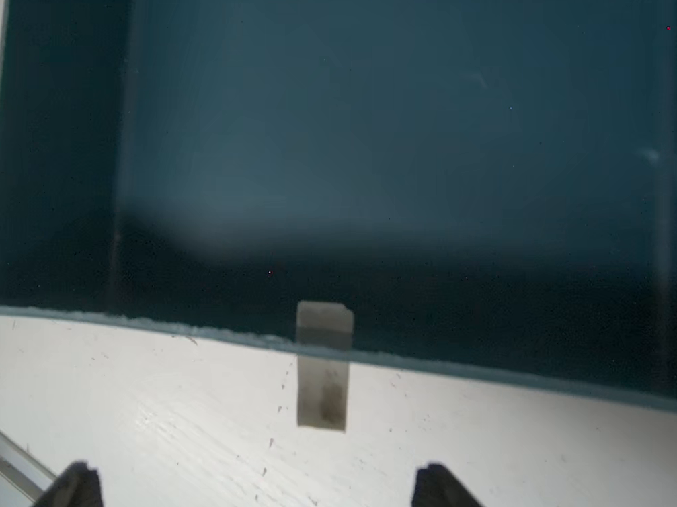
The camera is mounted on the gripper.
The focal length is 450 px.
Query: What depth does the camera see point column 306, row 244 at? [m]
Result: 0.150
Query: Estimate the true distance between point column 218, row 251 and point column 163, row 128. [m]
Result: 0.047
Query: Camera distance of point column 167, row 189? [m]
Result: 0.153
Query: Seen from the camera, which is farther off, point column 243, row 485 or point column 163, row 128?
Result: point column 243, row 485
